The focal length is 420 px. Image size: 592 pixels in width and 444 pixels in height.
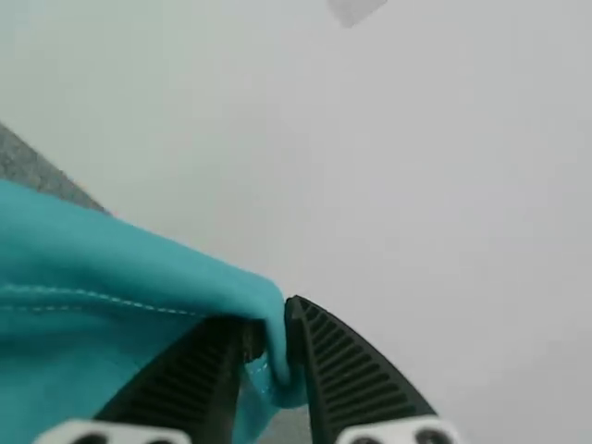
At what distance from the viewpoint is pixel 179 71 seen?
0.407m

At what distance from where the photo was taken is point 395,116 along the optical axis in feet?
1.411

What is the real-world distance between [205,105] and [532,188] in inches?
14.28

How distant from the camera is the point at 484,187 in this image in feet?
1.505

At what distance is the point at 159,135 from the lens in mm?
440

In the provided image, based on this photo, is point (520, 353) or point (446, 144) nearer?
point (446, 144)

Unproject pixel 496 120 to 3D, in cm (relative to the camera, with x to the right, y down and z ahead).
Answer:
(19.9, -10.5, 43.3)

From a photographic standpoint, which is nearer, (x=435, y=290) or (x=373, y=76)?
(x=373, y=76)

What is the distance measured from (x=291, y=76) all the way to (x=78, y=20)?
0.673 feet

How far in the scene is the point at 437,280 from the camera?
51.2 cm

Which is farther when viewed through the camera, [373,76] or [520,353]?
[520,353]

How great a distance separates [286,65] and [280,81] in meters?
0.016

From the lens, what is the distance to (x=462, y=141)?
442 mm

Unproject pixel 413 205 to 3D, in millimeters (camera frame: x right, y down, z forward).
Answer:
(123, -19, 470)

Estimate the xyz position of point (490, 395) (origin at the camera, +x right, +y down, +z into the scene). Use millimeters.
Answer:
(266, 247, 596)

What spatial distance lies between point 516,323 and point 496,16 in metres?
0.362

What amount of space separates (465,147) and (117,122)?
0.368 m

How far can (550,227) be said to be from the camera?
1.568 ft

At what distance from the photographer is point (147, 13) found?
1.262 feet

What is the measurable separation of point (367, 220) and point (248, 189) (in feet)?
0.459

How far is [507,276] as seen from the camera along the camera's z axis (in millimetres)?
503
